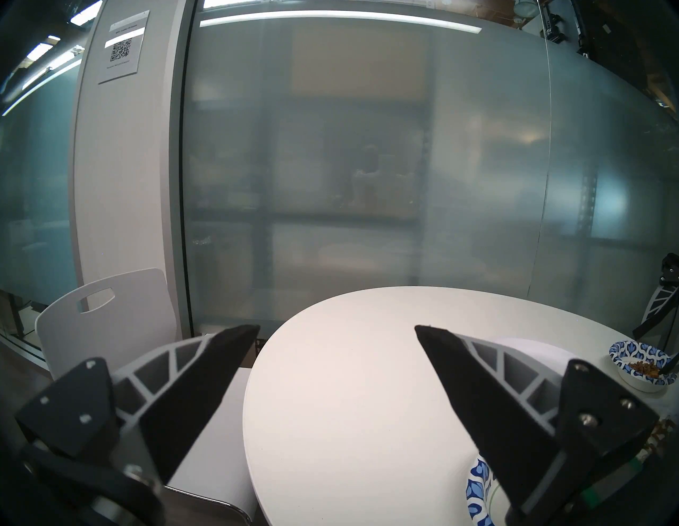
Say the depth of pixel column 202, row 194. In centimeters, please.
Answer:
about 90.0 cm
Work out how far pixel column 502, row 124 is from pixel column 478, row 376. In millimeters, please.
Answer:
about 1043 mm
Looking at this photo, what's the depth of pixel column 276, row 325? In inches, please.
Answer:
about 40.0 in
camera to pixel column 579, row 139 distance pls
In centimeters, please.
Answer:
about 79.6 cm
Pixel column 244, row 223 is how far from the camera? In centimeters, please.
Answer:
about 92.2 cm
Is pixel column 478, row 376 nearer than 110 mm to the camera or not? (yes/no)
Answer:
yes
